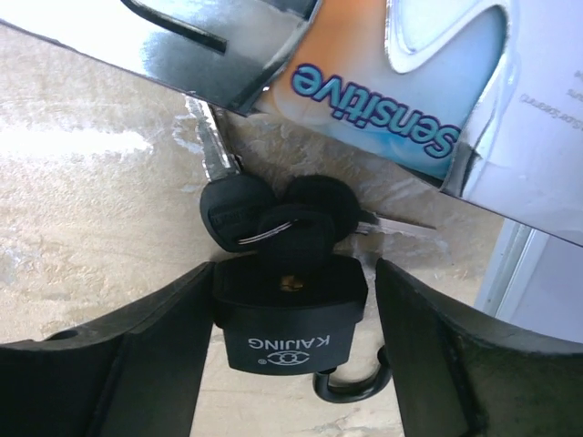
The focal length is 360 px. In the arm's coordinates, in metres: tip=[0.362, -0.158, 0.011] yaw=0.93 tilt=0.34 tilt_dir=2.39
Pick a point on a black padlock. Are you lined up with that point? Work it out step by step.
Black padlock: pixel (288, 325)
Where the gripper would land: (295, 267)
Offset right in the image ≈ -0.003 m
Offset up in the image ≈ -0.007 m
Image right, in the arm's axes = (cos(yaw), sin(yaw)) = (cos(0.93), sin(0.93)) = (0.598, 0.802)
Image up, in the arm's axes = (-sin(yaw), cos(yaw)) = (-0.802, 0.598)
Move = offset right × image right + offset up × image up = -0.003 × (0.598, 0.802) + (-0.007) × (-0.802, 0.598) = (0.004, -0.007) m
New position = tip + move = (0.362, -0.158) + (0.004, -0.007) = (0.366, -0.165) m
Length of the move = √(0.004² + (-0.007)²) = 0.008 m
Lined up (within 0.02 m)? 0.008 < 0.02, so yes
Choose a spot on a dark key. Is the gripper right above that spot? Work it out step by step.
Dark key: pixel (302, 248)
Where the gripper would land: (295, 267)
Offset right in the image ≈ 0.002 m
Offset up in the image ≈ 0.021 m
Image right, in the arm's axes = (cos(yaw), sin(yaw)) = (cos(0.93), sin(0.93)) = (0.598, 0.802)
Image up, in the arm's axes = (-sin(yaw), cos(yaw)) = (-0.802, 0.598)
Move = offset right × image right + offset up × image up = 0.002 × (0.598, 0.802) + 0.021 × (-0.802, 0.598) = (-0.016, 0.014) m
New position = tip + move = (0.362, -0.158) + (-0.016, 0.014) = (0.346, -0.144) m
Length of the move = √((-0.016)² + 0.014²) = 0.021 m
Lined up (within 0.02 m)? 0.021 ≥ 0.02, so no
